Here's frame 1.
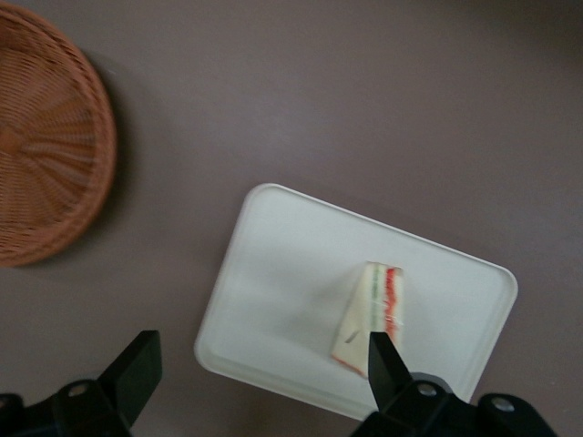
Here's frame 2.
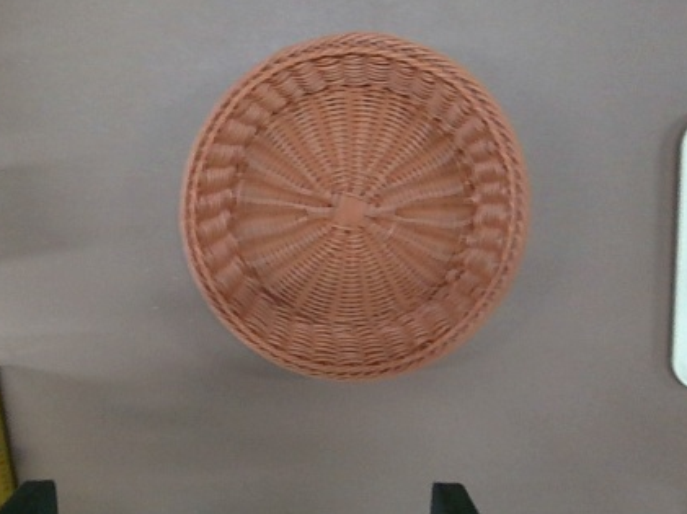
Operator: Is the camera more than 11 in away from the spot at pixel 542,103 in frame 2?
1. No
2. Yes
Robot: 2
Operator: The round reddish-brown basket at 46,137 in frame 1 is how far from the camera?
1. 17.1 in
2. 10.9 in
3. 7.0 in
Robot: 1
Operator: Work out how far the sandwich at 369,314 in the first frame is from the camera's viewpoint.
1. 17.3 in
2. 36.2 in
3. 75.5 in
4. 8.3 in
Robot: 1
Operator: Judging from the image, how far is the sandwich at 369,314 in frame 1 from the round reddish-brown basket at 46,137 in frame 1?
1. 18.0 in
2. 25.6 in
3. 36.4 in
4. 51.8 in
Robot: 1
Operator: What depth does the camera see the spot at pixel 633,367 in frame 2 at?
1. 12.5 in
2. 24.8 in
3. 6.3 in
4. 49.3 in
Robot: 2
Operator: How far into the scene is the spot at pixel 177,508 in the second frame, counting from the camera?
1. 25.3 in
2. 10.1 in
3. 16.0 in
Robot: 1
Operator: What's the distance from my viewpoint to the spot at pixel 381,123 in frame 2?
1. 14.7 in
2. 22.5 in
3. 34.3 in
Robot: 2
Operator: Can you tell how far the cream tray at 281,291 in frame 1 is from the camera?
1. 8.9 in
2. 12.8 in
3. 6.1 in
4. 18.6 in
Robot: 4
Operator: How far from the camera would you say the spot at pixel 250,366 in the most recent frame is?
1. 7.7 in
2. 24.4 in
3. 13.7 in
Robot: 2
